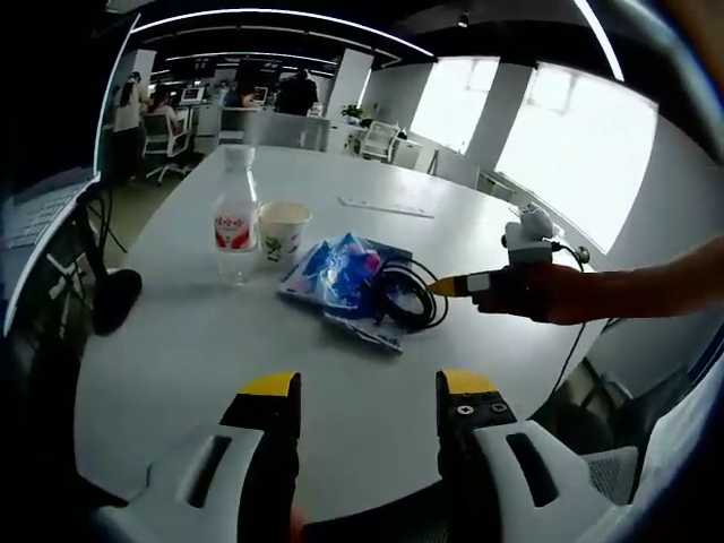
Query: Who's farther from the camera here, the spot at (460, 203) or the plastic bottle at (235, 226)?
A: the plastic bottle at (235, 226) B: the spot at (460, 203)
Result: B
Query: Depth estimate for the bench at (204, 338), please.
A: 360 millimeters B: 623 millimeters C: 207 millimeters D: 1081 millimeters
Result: C
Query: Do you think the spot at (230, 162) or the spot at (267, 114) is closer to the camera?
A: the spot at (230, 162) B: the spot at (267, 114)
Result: A
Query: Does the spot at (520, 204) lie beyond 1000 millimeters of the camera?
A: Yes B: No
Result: A
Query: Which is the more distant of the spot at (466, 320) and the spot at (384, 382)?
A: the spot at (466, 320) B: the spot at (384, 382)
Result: A
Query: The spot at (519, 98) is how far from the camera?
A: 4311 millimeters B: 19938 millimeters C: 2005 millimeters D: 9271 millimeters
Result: C
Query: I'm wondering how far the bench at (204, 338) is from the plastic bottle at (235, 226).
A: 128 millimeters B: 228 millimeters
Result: A
